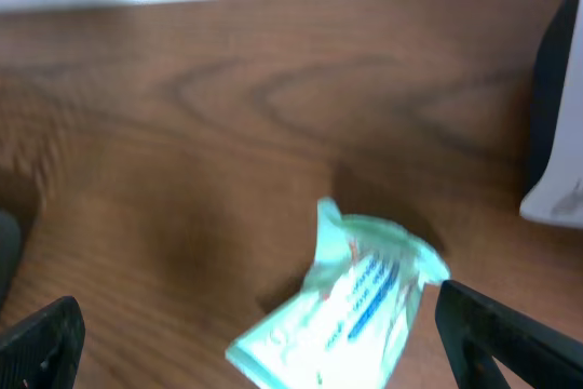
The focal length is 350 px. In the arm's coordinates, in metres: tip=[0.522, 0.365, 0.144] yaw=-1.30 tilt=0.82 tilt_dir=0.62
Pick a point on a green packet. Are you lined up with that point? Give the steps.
Green packet: at (326, 344)
Spot straight below the gripper: (318, 318)
Error right in the image ~ 0.004 m
Error up in the image ~ -0.012 m
Image right, in the arm's axes = (cos(yaw), sin(yaw)) = (cos(-1.30), sin(-1.30)) = (0.267, -0.964)
Image up, in the arm's axes = (-sin(yaw), cos(yaw)) = (0.964, 0.267)
Move = error right * image right + error up * image up = 0.004 * (0.267, -0.964) + (-0.012) * (0.964, 0.267) = (-0.011, -0.007) m
New position = tip + move = (0.522, 0.365) + (-0.011, -0.007) = (0.511, 0.358) m
Distance to move = sqrt((-0.011)**2 + (-0.007)**2) = 0.013 m
Lined up (within 0.02 m)? 0.013 < 0.02, so yes
